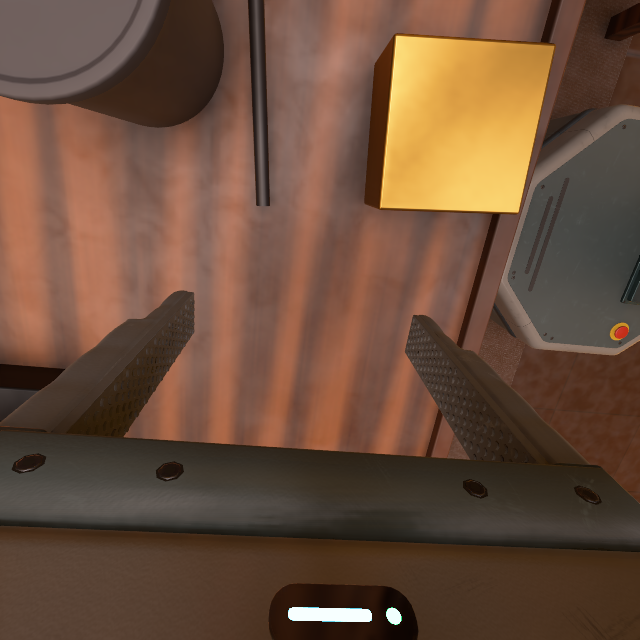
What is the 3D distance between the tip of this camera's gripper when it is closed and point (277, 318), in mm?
100

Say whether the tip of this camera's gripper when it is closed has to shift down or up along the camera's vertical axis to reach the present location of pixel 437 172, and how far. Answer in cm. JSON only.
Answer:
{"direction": "up", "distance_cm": 8.9}

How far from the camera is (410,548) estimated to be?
0.192 feet

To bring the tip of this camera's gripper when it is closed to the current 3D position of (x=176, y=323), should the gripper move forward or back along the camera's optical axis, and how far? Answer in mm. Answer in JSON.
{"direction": "back", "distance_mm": 38}

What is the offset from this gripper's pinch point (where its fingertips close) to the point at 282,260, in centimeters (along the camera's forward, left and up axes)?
(8.0, 2.1, 4.8)

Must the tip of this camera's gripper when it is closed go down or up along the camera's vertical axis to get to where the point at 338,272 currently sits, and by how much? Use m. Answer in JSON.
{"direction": "up", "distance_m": 0.040}

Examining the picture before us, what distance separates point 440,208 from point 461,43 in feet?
0.277

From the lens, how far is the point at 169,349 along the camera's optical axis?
0.164m

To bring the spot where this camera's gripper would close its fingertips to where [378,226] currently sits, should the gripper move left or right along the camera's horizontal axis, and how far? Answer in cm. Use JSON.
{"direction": "right", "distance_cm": 5.4}

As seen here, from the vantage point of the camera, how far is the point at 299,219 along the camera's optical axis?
27.8 centimetres

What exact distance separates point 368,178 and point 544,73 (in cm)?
11.2

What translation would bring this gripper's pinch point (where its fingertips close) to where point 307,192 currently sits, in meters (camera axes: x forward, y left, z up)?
(0.063, 0.000, 0.096)

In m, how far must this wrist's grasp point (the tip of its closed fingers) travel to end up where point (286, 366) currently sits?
0.121

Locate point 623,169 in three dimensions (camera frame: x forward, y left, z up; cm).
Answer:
(77.5, -63.8, 31.6)

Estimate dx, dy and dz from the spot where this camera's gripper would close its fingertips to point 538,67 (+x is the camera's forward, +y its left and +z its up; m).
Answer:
(-0.006, -0.129, 0.141)

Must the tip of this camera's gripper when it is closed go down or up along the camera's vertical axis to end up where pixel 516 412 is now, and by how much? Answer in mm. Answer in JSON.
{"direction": "down", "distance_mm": 29}

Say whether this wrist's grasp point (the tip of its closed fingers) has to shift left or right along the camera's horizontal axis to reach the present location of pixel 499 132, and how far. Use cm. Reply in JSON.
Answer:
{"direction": "right", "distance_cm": 11.3}

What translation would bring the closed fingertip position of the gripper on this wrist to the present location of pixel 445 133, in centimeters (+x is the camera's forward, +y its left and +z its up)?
(0.4, -8.1, 10.9)

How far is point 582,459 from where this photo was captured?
0.339 feet

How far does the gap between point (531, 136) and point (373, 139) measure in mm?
93
